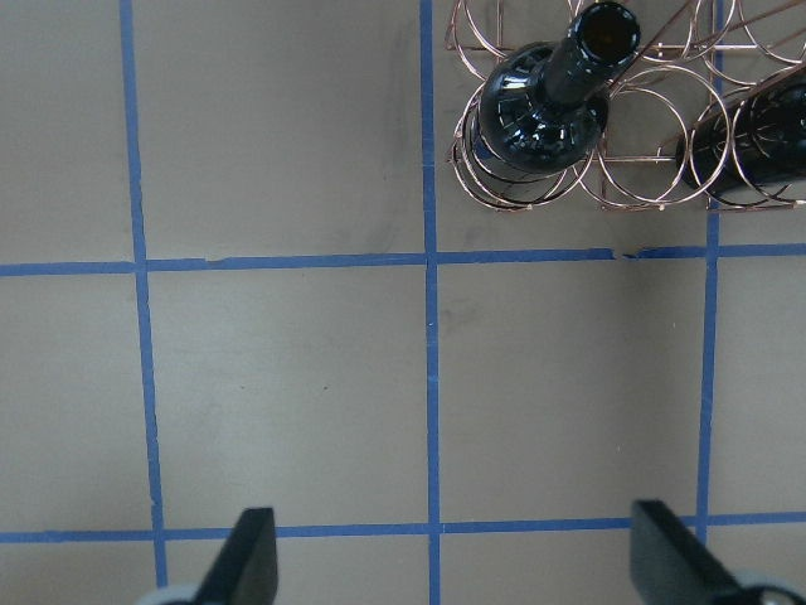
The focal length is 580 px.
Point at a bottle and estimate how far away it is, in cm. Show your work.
Position in the image: (542, 114)
Edge pixels: (498, 65), (607, 112)
Apparent span = sqrt((607 - 498)**2 + (112 - 65)**2) = 119 px
Actual span ~ 6.4 cm
Depth = focal length * actual span / apparent span = 580 * 6.4 / 119 = 31.2 cm
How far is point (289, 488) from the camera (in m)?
0.510
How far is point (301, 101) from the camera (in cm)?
47.3
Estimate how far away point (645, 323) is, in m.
0.494
